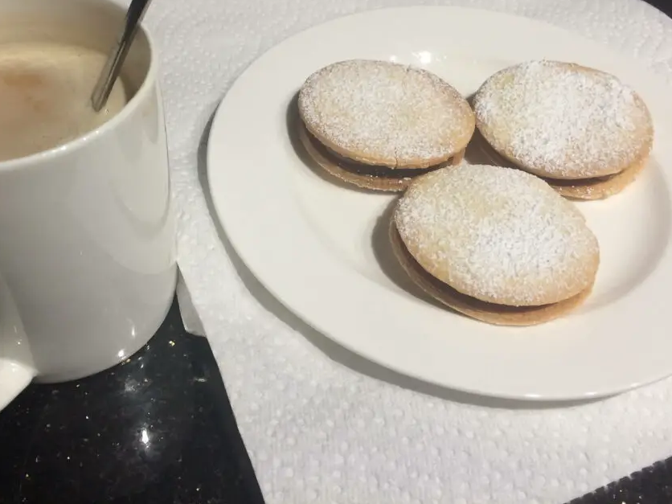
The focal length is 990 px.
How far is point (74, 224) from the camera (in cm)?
24.4
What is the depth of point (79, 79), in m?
0.281
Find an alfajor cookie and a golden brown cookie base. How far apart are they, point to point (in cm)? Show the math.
Alfajor cookie: at (493, 244), depth ≈ 31.1 cm
Golden brown cookie base: at (474, 303), depth ≈ 29.9 cm
Offset in the image plane ≈ 1.9 cm
Depth offset = 31.1 - 29.9 = 1.2 cm
Total distance = sqrt(offset in the image plane^2 + depth offset^2) = sqrt(1.9^2 + 1.2^2) = 2.2 cm
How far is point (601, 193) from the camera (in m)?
0.346
